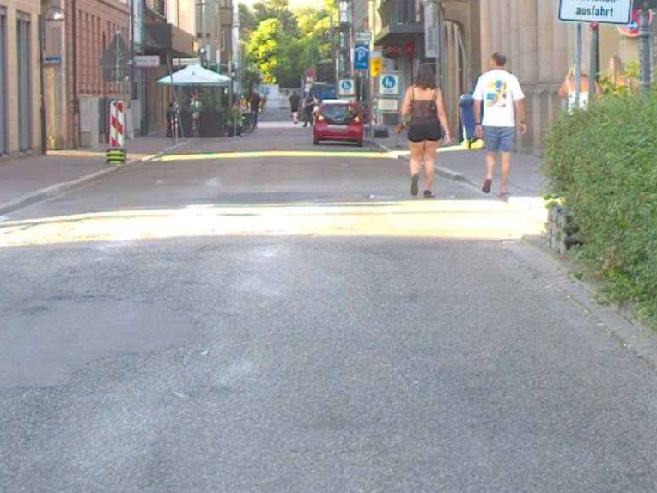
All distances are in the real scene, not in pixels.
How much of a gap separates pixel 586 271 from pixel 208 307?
403 centimetres

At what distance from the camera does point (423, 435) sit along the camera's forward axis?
1314 centimetres

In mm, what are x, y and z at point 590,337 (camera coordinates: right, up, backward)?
(1640, -566, -18454)

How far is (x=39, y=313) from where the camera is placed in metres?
20.8

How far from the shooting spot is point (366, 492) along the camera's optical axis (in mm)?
11327

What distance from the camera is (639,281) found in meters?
20.7

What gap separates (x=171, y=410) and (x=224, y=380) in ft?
4.80

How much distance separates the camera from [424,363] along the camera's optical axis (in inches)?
653

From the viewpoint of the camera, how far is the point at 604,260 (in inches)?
896

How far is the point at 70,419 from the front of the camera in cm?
1381

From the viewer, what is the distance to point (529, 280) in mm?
23527

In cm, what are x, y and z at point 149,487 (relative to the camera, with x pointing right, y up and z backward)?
(-69, -92, -1139)

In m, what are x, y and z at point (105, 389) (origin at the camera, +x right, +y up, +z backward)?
(-1.15, -0.73, -15.14)

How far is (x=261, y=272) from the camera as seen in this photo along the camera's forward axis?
2407 centimetres
